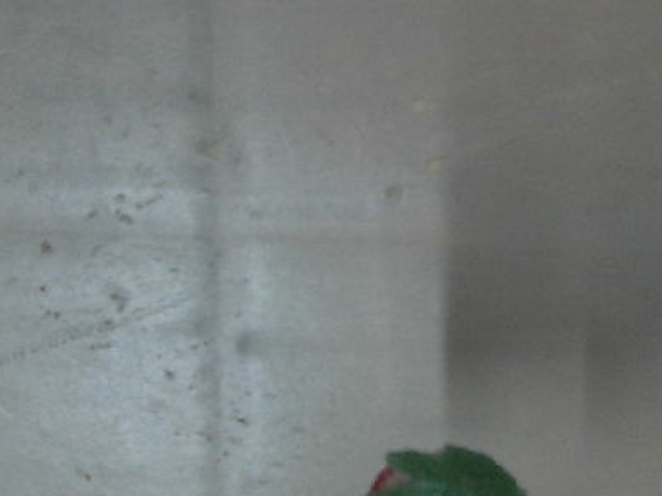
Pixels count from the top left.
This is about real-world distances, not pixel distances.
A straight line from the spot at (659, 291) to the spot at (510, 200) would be 40 millimetres long.
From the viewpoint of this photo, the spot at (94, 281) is 196 millimetres away.
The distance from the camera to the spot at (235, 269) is 191 millimetres.
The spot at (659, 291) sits 178 millimetres from the camera.
